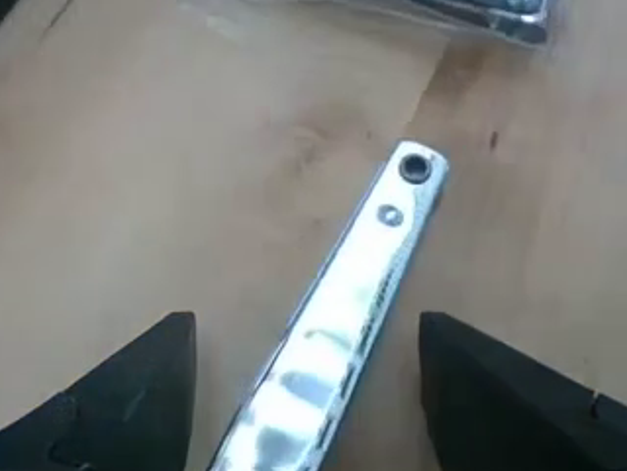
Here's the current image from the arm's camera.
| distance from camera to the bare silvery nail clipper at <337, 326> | 10.9 centimeters |
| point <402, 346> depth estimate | 11.4 centimeters |
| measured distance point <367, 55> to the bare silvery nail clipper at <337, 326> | 6.1 centimeters |
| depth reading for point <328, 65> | 13.6 centimeters |
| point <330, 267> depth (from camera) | 11.5 centimeters |
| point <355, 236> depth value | 11.7 centimeters |
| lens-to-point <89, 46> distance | 13.6 centimeters |
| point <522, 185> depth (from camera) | 12.6 centimeters |
